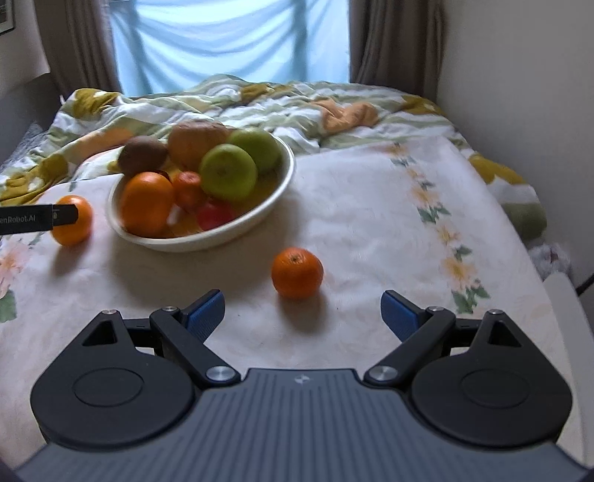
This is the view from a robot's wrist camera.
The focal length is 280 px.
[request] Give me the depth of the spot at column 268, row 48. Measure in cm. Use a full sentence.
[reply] From the viewpoint of this photo, the spot at column 268, row 48 is 122.2 centimetres away.
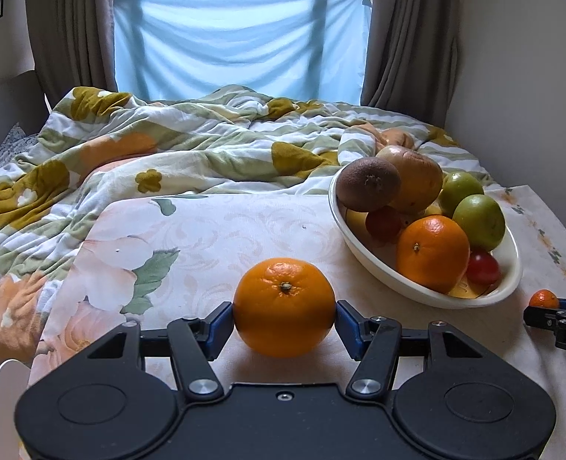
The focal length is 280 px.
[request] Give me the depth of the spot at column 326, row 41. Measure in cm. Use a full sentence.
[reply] From the viewpoint of this photo, the spot at column 326, row 41 is 116.1 centimetres away.
